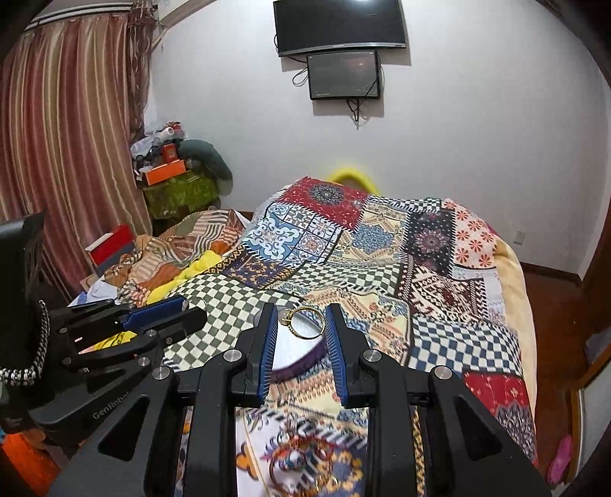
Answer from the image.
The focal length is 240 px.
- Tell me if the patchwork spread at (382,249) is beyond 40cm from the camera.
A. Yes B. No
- A
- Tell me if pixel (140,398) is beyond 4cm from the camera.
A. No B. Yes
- B
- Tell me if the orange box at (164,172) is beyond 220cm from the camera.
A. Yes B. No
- B
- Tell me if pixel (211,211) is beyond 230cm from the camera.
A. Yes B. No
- B
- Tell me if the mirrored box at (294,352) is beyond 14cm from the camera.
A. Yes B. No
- A
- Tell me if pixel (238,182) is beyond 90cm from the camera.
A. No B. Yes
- B
